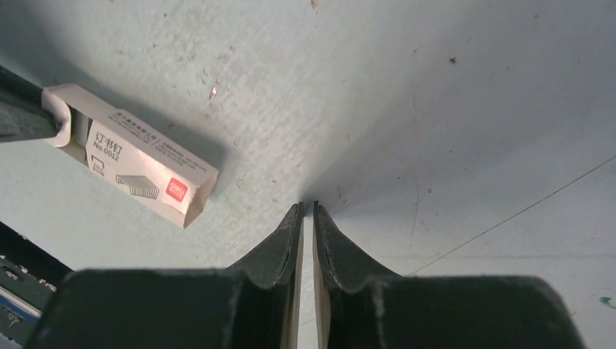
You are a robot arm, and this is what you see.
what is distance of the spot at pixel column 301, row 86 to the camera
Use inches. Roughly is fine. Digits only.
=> 5
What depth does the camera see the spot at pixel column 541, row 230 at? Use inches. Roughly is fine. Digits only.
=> 5
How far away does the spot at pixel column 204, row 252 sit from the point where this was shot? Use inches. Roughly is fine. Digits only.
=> 7
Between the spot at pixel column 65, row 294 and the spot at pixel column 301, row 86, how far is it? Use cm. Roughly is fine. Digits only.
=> 10
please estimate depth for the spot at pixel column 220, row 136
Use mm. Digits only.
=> 141
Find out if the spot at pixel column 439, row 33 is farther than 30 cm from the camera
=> No.
